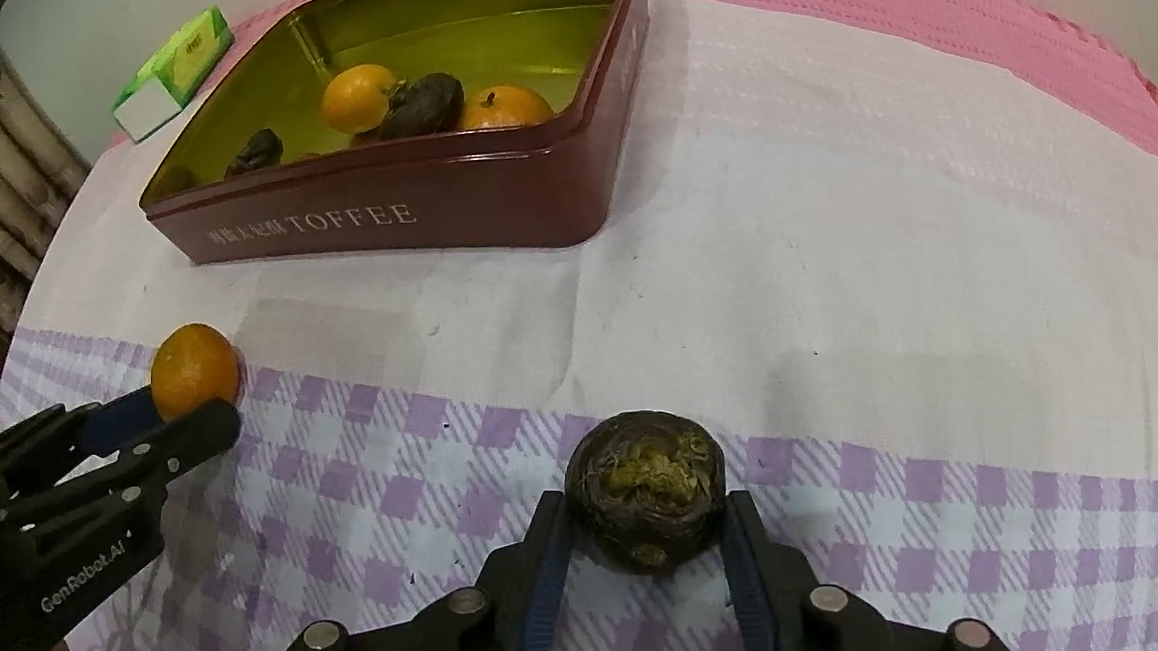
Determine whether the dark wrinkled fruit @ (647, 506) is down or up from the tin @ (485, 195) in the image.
Down
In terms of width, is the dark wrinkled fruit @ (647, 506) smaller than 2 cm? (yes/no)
No
